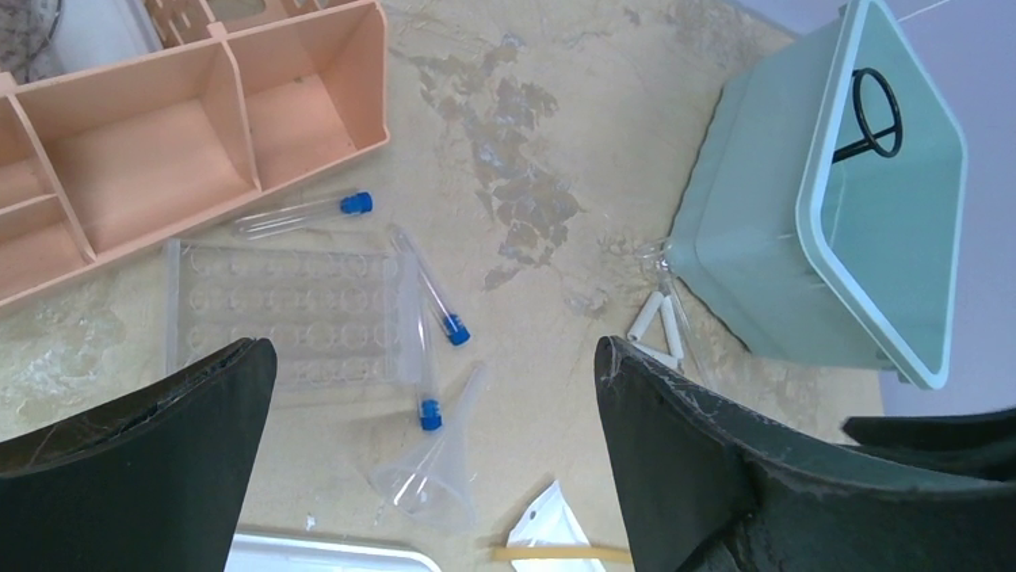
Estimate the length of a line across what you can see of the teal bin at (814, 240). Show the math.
Physical size ≈ 24.0 cm
Opposite edges: (702, 150), (960, 202)
Size in the image = √((960 - 702)² + (202 - 150)²) = 263 px
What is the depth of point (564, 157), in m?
0.467
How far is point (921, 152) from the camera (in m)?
0.561
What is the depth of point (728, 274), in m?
0.462
